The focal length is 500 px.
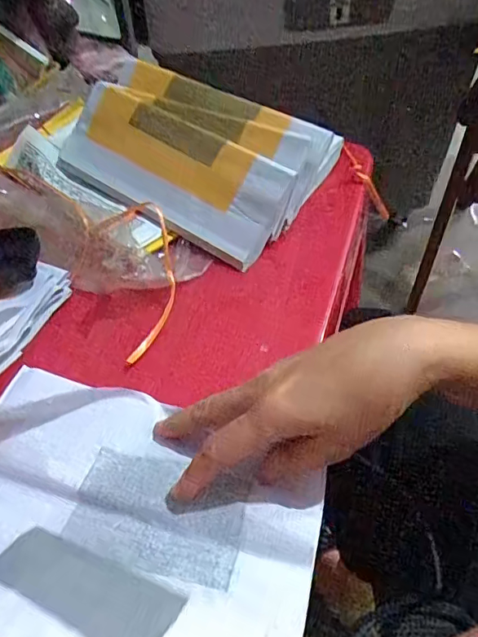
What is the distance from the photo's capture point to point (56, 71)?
1383mm

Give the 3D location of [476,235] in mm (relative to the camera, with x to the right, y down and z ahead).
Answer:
(592, -206, 1250)

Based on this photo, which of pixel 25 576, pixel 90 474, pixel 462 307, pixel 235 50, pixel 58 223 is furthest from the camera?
pixel 462 307

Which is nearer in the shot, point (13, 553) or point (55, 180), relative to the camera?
point (13, 553)

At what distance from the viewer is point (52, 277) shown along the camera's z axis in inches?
17.03

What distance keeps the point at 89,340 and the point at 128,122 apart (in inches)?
8.69

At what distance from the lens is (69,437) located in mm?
338

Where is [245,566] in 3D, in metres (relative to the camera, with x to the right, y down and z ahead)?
(0.004, 0.141, 0.284)

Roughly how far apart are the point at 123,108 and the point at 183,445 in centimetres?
33.6

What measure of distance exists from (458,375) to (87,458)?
23.3 centimetres

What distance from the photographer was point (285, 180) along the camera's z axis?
17.09 inches

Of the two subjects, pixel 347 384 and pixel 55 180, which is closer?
pixel 347 384

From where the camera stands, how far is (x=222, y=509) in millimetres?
301

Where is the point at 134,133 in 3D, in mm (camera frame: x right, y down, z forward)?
(-101, -179, 485)

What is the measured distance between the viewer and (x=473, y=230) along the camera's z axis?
123.0 cm

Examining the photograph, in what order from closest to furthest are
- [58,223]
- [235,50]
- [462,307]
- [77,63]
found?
[58,223]
[235,50]
[462,307]
[77,63]

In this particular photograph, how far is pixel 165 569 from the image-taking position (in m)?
0.281

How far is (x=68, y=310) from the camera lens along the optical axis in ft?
1.407

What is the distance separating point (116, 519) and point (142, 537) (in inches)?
0.85

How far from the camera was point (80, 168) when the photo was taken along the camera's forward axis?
510 millimetres

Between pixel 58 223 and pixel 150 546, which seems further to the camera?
pixel 58 223

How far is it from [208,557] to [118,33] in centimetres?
161.5

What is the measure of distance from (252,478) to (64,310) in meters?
0.225
